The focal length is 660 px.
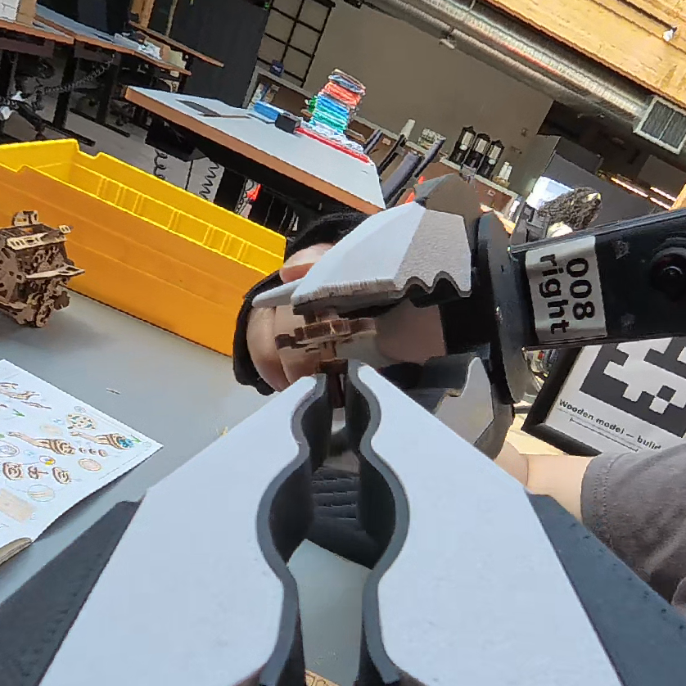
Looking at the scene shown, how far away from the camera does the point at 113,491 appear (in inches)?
16.64

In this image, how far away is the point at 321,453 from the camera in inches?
4.99

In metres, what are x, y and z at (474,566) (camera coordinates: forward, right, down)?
(0.081, 0.017, 0.029)

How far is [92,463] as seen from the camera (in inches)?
17.04

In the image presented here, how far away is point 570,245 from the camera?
262 mm

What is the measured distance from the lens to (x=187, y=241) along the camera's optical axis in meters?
0.662

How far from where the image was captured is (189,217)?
859 millimetres

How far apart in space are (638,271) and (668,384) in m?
0.736

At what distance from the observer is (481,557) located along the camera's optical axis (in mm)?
82

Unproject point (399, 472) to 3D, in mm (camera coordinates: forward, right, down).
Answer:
(98, 9, 21)

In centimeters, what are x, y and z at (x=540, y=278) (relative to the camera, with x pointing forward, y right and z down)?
(27.2, 8.0, -2.2)

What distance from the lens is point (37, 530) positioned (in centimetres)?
35.6

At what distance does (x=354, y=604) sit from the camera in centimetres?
41.9
